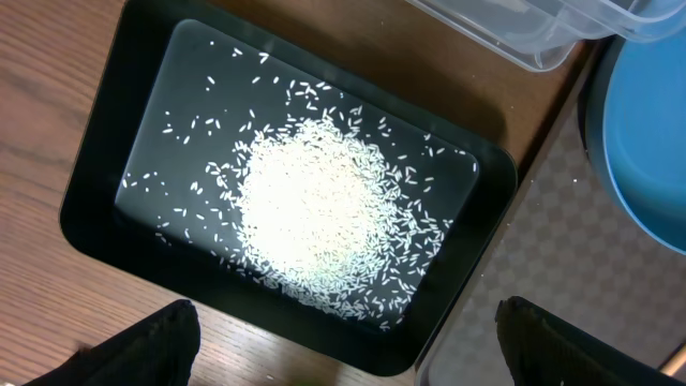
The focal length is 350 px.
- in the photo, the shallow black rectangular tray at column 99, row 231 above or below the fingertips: Above.
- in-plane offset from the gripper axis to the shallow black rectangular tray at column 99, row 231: 18 centimetres left / 7 centimetres down.
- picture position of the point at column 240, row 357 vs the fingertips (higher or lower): Lower.
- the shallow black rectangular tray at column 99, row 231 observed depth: 26 centimetres.
